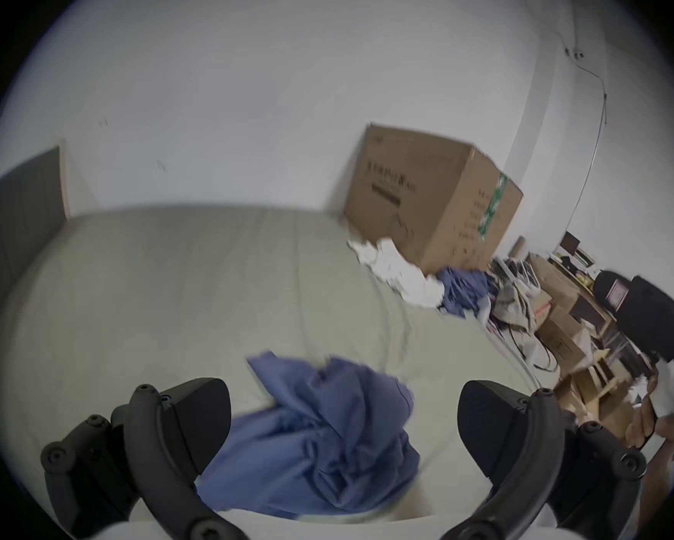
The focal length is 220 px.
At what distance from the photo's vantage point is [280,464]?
0.671ft

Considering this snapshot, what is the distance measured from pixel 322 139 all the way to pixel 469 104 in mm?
1072

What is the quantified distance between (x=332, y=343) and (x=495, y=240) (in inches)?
35.36

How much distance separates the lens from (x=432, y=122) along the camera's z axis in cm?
102.3

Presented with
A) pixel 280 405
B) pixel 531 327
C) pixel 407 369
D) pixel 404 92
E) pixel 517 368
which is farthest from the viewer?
pixel 404 92

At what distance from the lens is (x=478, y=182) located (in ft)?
1.880

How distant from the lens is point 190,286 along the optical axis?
0.430 meters

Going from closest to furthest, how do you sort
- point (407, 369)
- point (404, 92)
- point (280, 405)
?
point (280, 405) → point (407, 369) → point (404, 92)

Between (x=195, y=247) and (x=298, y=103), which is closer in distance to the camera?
(x=195, y=247)

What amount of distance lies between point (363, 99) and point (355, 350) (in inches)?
42.20

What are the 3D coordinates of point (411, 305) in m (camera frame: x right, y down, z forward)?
(0.216, 0.102, 0.603)

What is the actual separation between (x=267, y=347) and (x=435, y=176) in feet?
2.235

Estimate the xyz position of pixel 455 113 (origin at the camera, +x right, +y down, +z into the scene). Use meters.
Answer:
(0.731, -1.007, 1.017)

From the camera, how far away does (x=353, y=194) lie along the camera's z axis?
1085 millimetres

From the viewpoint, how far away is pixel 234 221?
0.744 meters

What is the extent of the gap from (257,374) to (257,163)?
0.874m

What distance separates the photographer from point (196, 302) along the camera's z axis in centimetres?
39.9

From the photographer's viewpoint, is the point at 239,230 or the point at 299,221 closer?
the point at 239,230

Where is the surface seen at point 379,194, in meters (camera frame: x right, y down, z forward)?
(0.179, -0.324, 0.893)

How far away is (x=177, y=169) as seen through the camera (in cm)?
71.3

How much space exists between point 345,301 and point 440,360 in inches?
10.79

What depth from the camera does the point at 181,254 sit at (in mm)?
509

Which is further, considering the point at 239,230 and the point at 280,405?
the point at 239,230
